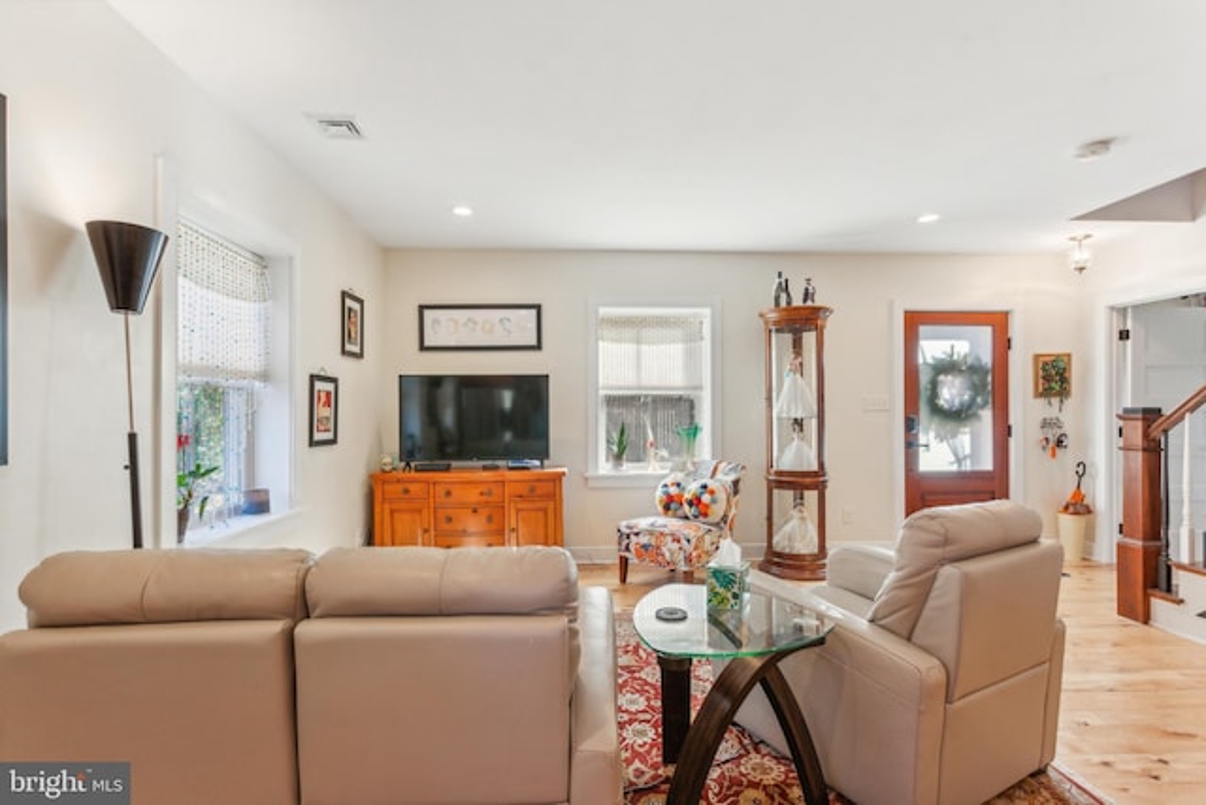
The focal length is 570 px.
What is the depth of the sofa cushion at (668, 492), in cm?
401.2
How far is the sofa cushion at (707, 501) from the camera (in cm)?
379.5
